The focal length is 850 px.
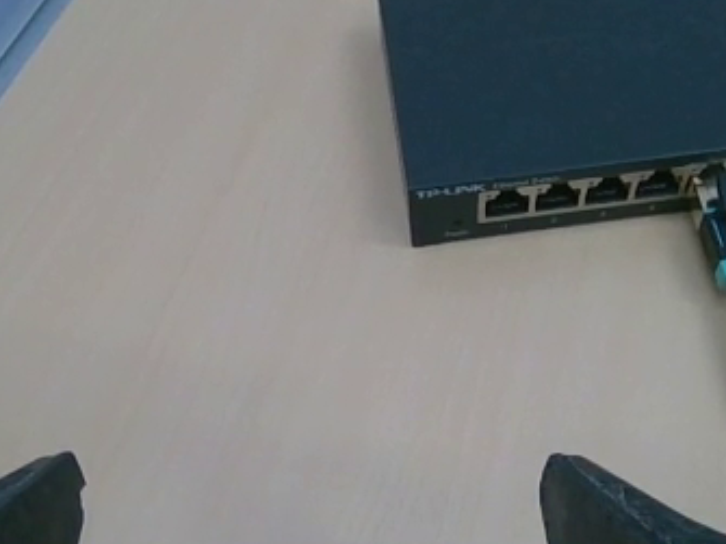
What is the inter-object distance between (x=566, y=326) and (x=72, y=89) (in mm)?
202

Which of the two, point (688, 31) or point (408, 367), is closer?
point (408, 367)

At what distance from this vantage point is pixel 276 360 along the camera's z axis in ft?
0.788

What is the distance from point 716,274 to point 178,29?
0.710 ft

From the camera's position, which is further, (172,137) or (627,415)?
(172,137)

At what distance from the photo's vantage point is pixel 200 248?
0.881 ft

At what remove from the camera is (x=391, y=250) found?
26.0 centimetres

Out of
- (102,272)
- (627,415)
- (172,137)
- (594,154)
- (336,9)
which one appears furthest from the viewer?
(336,9)

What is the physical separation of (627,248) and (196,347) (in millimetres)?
129

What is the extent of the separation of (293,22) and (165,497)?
0.629 feet

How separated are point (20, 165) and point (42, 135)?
0.59 inches

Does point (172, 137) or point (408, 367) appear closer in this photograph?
point (408, 367)

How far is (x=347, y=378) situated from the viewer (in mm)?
235

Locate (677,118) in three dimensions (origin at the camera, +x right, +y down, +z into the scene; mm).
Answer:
(89, -43, 249)

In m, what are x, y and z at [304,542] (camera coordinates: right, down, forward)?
(-0.015, 0.068, 0.206)

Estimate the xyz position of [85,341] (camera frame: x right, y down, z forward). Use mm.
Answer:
(-83, 21, 251)

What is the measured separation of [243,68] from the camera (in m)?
0.319

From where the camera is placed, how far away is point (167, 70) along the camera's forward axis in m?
0.322

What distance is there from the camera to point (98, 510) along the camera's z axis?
0.217 m

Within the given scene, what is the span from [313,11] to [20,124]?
11.6 cm

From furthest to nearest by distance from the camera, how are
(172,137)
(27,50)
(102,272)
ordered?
(27,50)
(172,137)
(102,272)

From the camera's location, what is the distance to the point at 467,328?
0.241m

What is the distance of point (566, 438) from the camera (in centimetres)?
21.7
